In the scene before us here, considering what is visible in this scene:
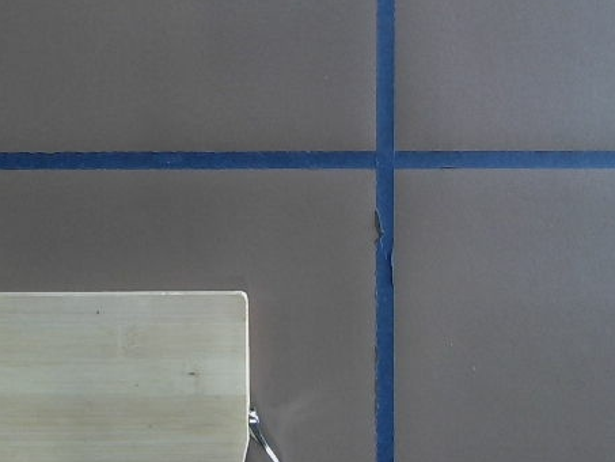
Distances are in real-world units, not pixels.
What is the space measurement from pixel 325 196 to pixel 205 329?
0.100m

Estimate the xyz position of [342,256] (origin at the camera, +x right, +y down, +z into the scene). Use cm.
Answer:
(2.0, 1.4, 35.9)

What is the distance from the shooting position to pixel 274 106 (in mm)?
358

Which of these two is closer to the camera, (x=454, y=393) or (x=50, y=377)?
(x=50, y=377)

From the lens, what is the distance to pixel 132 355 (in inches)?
13.40

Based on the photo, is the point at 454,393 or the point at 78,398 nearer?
the point at 78,398

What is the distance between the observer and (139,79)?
1.166 ft

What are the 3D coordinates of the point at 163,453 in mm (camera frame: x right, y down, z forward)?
(-78, 121, 340)

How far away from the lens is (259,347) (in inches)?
14.02

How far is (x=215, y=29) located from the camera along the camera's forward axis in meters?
0.357

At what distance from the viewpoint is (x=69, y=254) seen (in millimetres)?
353

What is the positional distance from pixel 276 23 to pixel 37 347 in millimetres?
225

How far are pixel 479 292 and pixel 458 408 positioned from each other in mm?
67

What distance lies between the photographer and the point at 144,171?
35.5 cm

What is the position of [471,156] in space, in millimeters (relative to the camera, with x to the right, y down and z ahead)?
(93, -42, 362)

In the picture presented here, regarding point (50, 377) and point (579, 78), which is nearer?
point (50, 377)

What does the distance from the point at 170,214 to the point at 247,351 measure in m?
0.089

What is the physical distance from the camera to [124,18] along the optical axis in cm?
35.5

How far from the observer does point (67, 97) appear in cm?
35.4

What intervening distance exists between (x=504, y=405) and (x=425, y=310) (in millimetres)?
70
